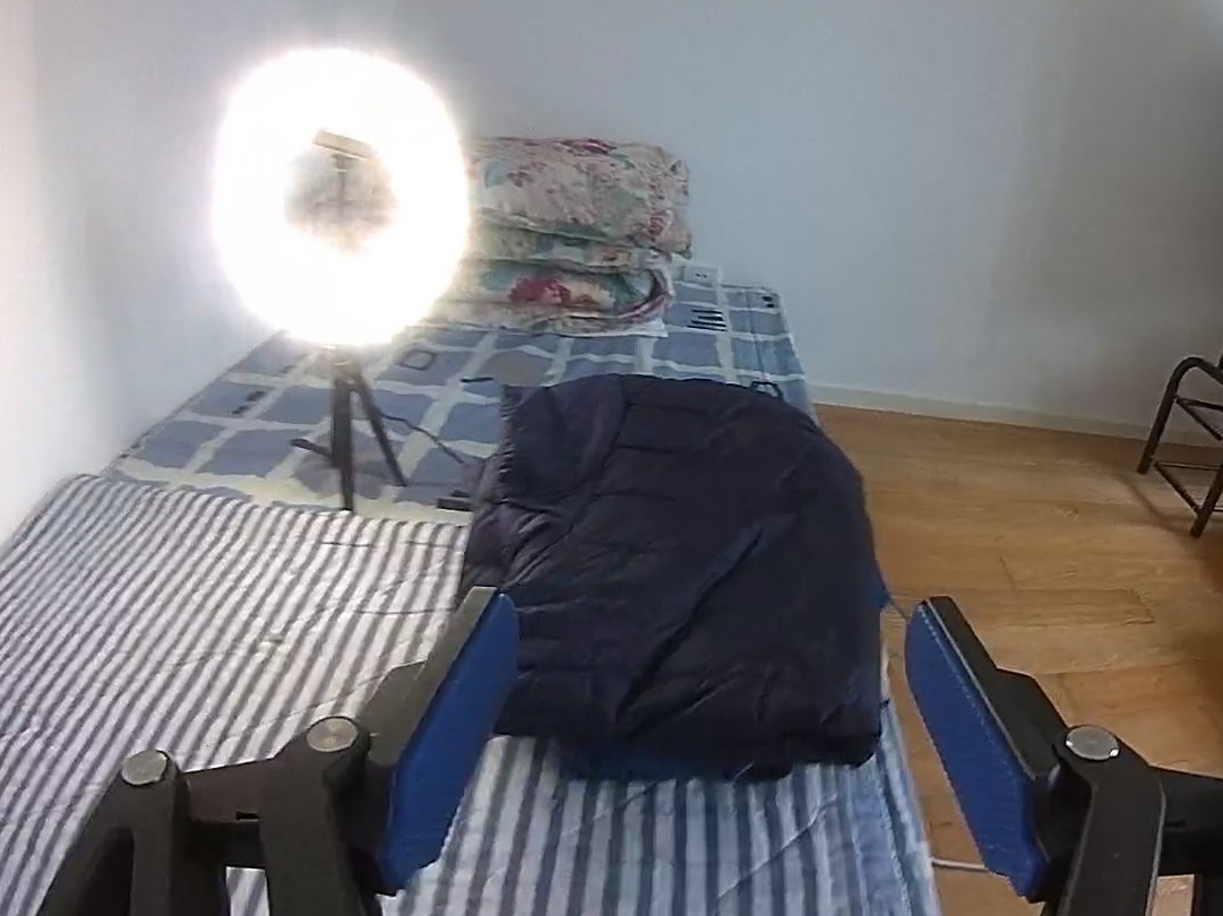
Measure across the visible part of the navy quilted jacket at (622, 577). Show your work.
Actual span ≈ 29.8 cm
Edge pixels: (459, 577), (881, 577)
Span in pixels = 881 − 459 = 422 px
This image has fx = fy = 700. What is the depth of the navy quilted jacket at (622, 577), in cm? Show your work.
Distance from the camera = focal length × actual span ÷ span in pixels = 700 × 29.8 ÷ 422 = 49.4 cm
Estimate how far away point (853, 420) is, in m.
1.748
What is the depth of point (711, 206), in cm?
162.6
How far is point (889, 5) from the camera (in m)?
1.402
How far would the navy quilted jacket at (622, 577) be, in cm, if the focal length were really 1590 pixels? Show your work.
Distance from the camera = focal length × actual span ÷ span in pixels = 1590 × 29.8 ÷ 422 = 112.3 cm
